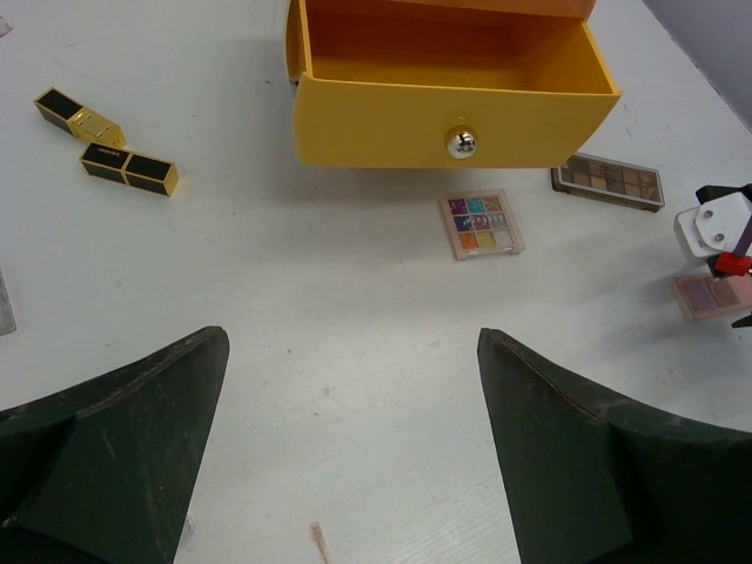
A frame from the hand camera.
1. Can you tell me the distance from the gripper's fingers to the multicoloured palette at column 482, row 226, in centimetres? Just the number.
33.8
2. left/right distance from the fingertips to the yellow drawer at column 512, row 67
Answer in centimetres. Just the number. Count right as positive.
+13.5
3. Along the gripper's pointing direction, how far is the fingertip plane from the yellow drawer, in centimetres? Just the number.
33.6
